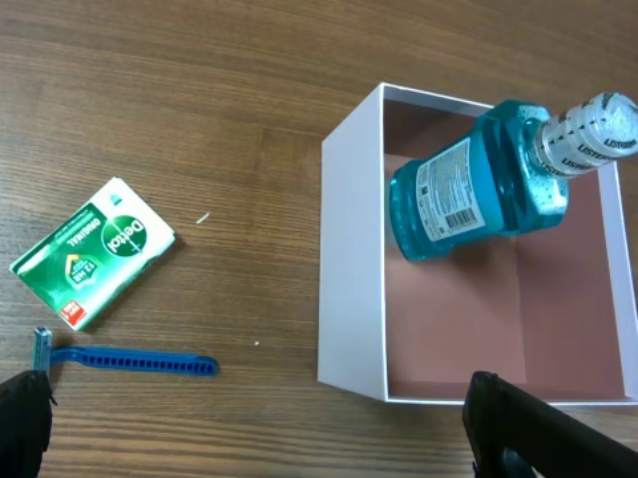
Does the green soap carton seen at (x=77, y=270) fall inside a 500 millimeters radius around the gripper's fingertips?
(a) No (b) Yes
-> (b)
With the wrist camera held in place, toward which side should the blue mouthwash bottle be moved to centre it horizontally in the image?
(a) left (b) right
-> (a)
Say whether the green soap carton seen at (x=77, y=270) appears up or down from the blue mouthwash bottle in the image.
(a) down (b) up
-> (a)
